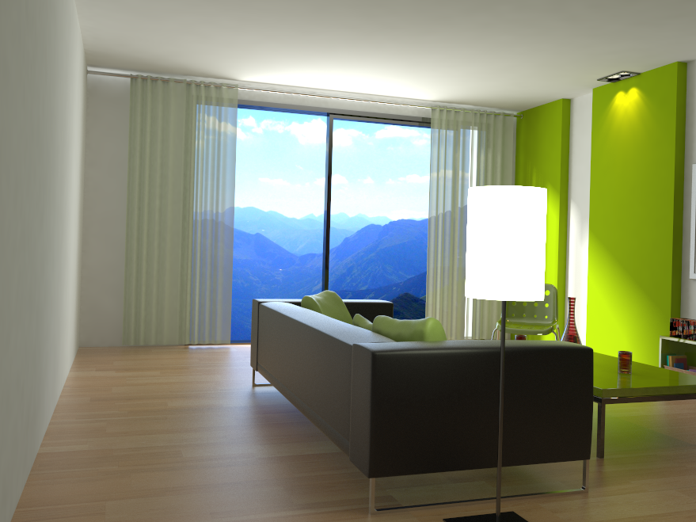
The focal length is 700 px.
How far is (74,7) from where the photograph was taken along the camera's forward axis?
4794 millimetres

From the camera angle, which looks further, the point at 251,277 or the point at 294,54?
the point at 251,277

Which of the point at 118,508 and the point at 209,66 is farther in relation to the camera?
the point at 209,66

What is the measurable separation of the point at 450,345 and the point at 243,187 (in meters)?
10.9

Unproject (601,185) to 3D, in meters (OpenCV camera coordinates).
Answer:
(2.41, -0.72, 6.62)

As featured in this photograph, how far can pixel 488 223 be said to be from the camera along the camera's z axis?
2430 millimetres

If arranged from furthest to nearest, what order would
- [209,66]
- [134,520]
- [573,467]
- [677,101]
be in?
[209,66], [677,101], [573,467], [134,520]

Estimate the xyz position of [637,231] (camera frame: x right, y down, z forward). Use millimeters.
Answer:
(2556, -259, 6149)

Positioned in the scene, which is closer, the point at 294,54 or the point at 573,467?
the point at 573,467

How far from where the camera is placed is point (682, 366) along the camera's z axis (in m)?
5.54

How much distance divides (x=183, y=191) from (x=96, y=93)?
1.21m

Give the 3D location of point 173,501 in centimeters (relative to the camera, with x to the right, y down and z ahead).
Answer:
(-68, 94, 279)

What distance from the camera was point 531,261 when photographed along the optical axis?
2.42 metres

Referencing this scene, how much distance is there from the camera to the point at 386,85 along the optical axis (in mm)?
6954

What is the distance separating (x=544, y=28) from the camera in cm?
501

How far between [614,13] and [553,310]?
2405 millimetres

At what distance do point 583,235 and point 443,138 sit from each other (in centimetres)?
183

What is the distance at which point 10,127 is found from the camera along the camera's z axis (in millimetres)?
2254

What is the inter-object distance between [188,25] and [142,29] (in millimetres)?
408

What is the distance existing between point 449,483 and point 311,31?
3.55m

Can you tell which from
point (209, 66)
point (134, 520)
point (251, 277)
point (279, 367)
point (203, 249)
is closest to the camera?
point (134, 520)

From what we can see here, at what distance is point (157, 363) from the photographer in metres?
5.90

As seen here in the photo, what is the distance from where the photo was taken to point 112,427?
3871 millimetres
